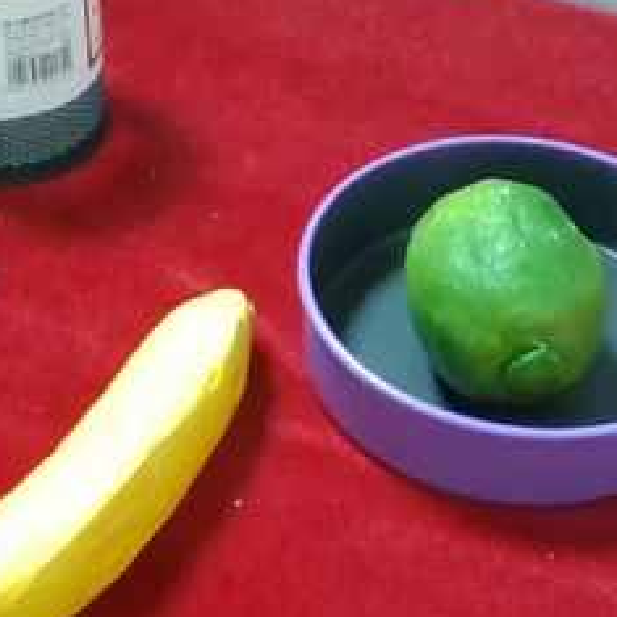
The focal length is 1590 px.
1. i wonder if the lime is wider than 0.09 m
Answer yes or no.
no
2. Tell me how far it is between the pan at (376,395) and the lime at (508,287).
roughly 0.05 m
